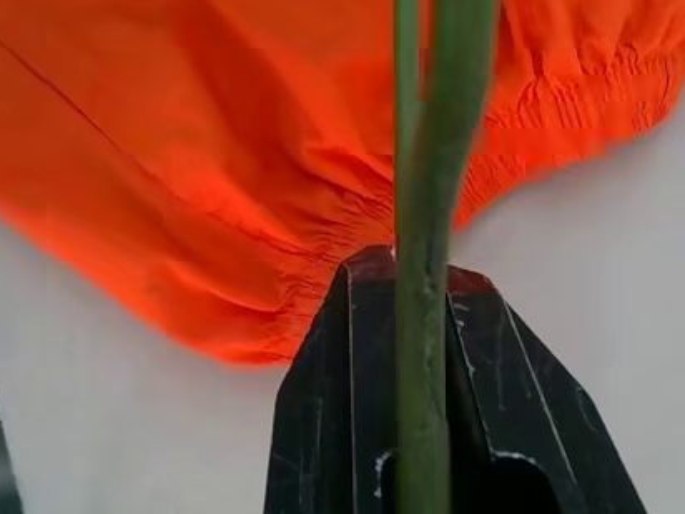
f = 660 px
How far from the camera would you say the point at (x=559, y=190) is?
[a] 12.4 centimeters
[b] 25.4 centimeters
b
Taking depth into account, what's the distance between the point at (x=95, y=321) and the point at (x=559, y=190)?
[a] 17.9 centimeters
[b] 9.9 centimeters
a
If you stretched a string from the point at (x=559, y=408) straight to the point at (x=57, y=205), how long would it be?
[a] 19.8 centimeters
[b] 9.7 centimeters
a
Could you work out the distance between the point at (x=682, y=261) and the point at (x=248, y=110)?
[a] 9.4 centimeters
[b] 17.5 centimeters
b
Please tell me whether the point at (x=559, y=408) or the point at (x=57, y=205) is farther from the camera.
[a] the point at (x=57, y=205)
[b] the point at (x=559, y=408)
a
